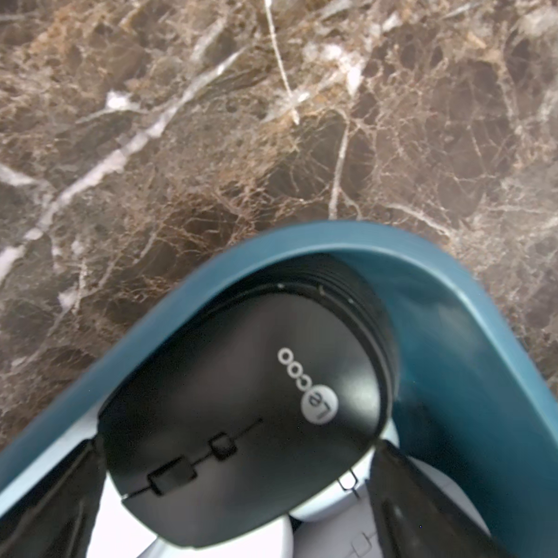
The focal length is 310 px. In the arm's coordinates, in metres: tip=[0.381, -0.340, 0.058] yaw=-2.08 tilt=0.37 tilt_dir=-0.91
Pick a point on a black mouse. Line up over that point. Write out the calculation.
Black mouse: pixel (233, 386)
Spot straight below the gripper: (235, 454)
Error right in the image ~ -0.003 m
Error up in the image ~ 0.026 m
Image right, in the arm's axes = (cos(yaw), sin(yaw)) = (cos(-2.08), sin(-2.08)) = (-0.487, -0.873)
Image up, in the arm's axes = (-sin(yaw), cos(yaw)) = (0.873, -0.487)
Move = error right * image right + error up * image up = -0.003 * (-0.487, -0.873) + 0.026 * (0.873, -0.487) = (0.024, -0.010) m
Goal = tip + move = (0.381, -0.340) + (0.024, -0.010) = (0.405, -0.350) m
Distance to move = sqrt(0.024**2 + (-0.010)**2) = 0.026 m
Lined up before moving (within 0.02 m)? 0.026 >= 0.02, so no
